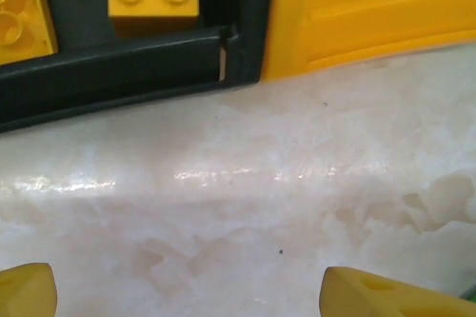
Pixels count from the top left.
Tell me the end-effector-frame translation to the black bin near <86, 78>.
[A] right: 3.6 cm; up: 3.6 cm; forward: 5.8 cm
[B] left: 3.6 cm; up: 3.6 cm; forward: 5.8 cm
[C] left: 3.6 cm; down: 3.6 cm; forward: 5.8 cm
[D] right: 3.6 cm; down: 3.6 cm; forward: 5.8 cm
B
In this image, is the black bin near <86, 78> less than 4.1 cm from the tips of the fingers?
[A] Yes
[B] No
B
